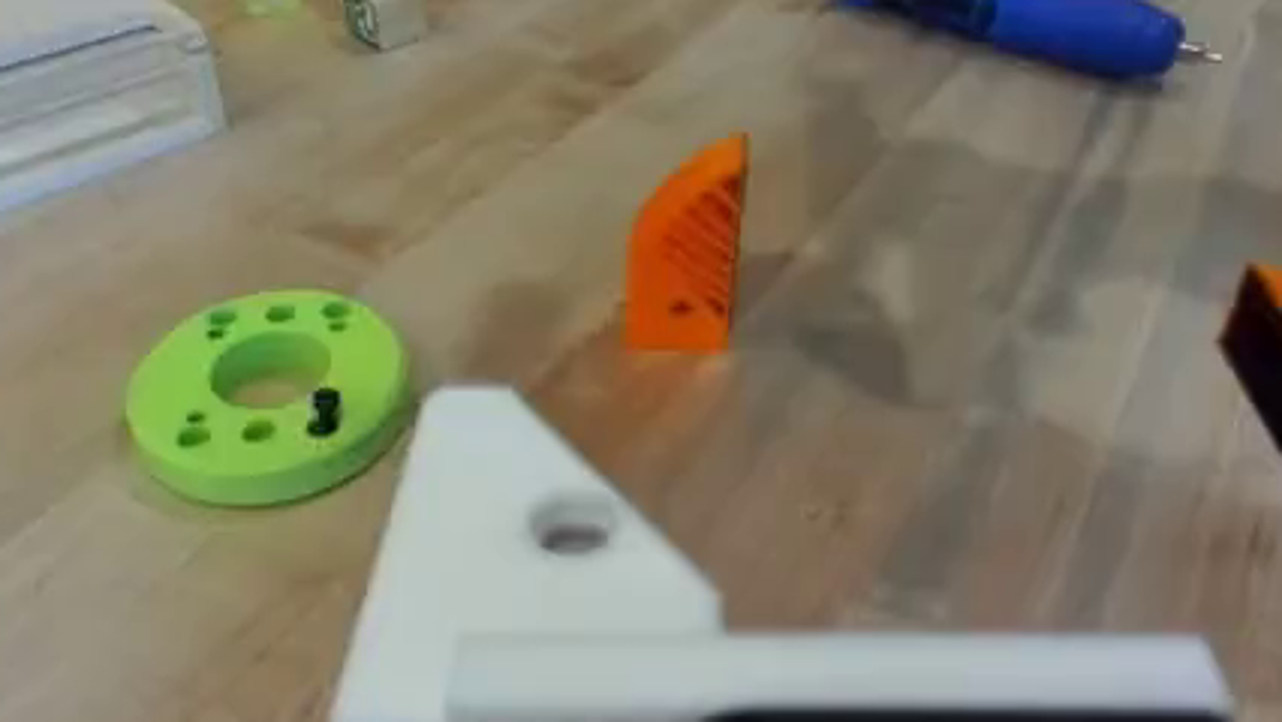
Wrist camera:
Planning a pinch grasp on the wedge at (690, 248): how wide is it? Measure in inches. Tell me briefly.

The width of the wedge at (690, 248) is 1.7 in.

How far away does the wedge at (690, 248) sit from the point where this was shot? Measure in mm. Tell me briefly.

The wedge at (690, 248) sits 399 mm from the camera.

